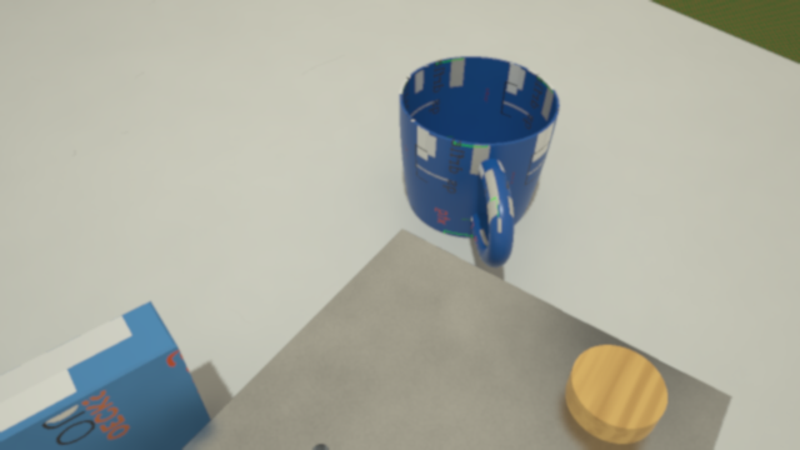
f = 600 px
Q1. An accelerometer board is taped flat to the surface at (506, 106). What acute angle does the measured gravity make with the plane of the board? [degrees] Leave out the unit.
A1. 4

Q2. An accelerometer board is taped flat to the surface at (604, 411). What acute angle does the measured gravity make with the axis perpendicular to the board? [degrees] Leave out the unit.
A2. 1

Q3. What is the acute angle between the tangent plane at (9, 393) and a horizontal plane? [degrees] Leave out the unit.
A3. 0

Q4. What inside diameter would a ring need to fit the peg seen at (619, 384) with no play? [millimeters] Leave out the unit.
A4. 28

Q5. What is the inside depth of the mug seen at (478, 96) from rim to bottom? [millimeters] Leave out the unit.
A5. 57

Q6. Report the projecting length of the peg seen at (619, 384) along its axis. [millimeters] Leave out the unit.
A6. 10

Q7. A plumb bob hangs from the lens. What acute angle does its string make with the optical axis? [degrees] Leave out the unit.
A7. 45

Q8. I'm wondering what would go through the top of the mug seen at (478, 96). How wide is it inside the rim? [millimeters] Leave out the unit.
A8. 70

